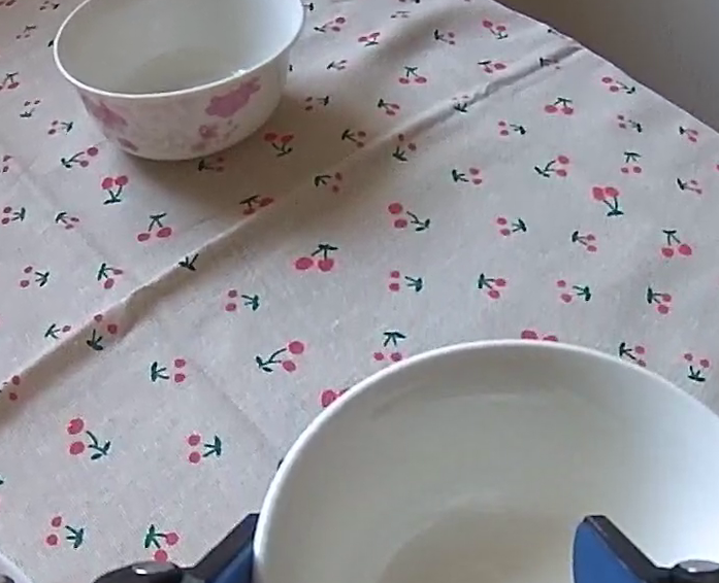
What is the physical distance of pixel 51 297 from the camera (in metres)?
0.282

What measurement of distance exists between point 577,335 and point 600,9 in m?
0.635

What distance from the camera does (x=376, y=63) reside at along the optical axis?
36.9 centimetres

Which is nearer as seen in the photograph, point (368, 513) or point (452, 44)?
point (368, 513)

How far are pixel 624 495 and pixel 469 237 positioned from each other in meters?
0.153

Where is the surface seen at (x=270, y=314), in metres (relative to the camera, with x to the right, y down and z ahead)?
(-0.032, 0.008, 0.276)

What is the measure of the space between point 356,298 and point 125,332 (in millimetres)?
85

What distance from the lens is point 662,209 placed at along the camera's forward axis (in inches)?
12.39

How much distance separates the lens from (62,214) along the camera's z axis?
0.305 m

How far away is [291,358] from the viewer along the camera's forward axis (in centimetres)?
26.5

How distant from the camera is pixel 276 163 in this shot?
0.329m

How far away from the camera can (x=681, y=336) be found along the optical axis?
272 mm

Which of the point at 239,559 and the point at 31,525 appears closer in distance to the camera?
the point at 239,559

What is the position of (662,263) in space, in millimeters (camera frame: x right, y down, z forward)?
(122, -13, 296)

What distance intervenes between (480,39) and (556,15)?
1.649 feet

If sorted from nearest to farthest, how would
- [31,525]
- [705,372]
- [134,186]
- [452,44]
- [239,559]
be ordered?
[239,559]
[31,525]
[705,372]
[134,186]
[452,44]

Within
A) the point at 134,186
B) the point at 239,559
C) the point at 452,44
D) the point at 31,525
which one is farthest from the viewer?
the point at 452,44

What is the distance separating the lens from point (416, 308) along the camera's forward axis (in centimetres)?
28.0

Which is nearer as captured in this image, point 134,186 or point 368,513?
point 368,513

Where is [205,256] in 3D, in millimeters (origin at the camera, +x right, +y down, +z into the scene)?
(-58, -13, 288)

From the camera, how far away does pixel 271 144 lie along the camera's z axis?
338 mm

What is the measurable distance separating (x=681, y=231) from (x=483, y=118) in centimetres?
10.5

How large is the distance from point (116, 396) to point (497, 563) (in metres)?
0.148
